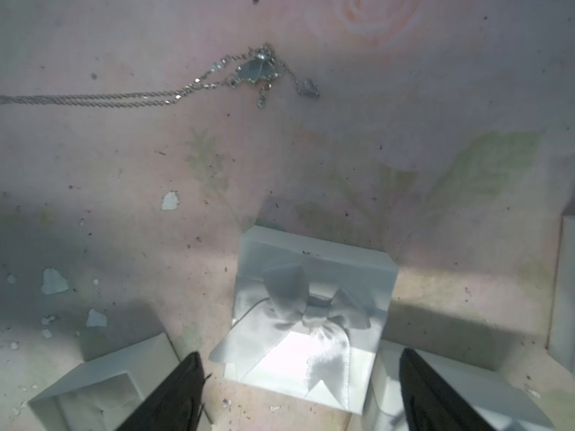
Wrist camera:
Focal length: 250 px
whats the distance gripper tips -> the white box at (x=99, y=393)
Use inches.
5.2 in.
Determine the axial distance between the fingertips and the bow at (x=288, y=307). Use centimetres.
2.5 cm.
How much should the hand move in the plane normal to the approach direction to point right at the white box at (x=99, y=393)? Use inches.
Left 4.5 in, then down 2.4 in.
